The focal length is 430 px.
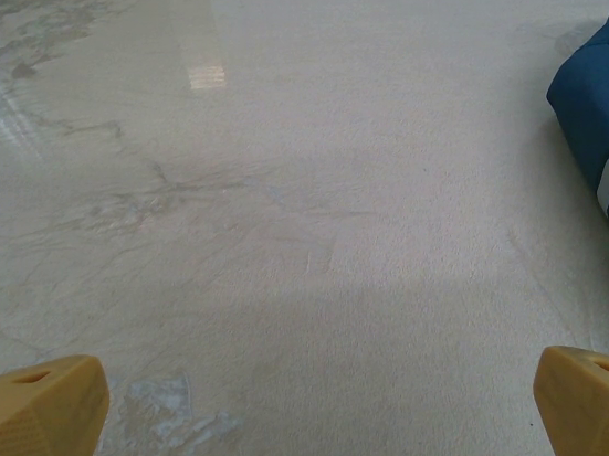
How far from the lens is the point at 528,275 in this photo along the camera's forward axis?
0.587 feet

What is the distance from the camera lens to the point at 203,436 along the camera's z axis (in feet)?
0.490

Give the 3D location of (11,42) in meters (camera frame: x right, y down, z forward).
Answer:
(-0.216, -0.137, 0.317)

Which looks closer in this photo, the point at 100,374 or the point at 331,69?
the point at 100,374

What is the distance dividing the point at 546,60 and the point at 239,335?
0.253 metres

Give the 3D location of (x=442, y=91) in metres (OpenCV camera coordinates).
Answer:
(0.083, -0.082, 0.255)

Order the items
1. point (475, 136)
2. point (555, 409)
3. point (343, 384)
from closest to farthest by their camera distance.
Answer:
point (555, 409) → point (343, 384) → point (475, 136)

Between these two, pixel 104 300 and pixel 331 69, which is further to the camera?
pixel 331 69

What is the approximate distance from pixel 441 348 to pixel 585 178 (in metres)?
0.117

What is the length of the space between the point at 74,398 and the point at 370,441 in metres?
0.098

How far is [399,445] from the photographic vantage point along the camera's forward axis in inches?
5.69

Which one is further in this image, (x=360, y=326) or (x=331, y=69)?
(x=331, y=69)

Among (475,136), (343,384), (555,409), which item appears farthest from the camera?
(475,136)

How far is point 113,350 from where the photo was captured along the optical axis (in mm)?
170

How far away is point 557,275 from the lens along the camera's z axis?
0.583ft

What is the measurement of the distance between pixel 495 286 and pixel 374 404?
70 mm

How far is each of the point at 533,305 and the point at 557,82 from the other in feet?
0.409

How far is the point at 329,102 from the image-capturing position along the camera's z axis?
25.4cm

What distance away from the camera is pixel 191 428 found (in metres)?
0.151

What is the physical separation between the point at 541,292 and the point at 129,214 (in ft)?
0.614

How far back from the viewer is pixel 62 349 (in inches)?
6.74

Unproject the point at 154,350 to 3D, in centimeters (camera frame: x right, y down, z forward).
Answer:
(-5.8, 4.7, 16.9)

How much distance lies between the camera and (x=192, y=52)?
0.969 feet
